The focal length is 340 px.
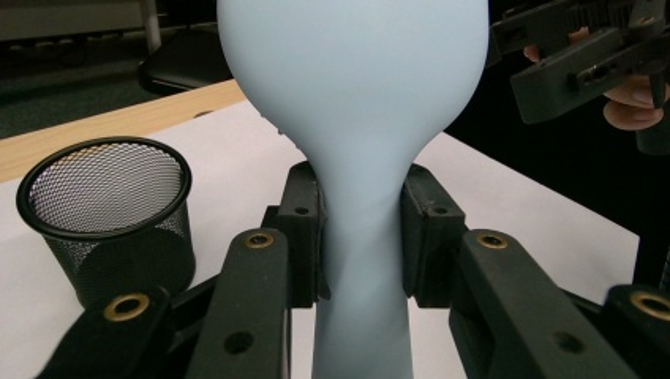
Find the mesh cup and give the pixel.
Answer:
(111, 213)

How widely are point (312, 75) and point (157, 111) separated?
46.1cm

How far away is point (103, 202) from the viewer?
242mm

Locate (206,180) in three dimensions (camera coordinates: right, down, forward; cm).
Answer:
(-13.4, -0.9, 35.7)

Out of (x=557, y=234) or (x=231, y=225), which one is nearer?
(x=231, y=225)

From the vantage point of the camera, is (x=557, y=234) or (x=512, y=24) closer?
(x=512, y=24)

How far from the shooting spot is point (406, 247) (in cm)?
9.2

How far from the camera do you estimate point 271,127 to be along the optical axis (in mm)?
450

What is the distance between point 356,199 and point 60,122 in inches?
64.45

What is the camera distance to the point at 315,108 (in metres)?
0.080

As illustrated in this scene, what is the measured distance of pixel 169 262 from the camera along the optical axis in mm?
231

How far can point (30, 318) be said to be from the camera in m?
0.232

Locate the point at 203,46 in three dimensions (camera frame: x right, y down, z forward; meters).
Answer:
(-0.415, -0.451, 1.074)

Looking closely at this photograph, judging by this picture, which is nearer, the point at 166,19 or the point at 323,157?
the point at 323,157

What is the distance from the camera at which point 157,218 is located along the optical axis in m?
0.194

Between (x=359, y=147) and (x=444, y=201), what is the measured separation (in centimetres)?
2.5

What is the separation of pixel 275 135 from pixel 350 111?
1.219ft

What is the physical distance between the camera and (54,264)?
26.2 cm
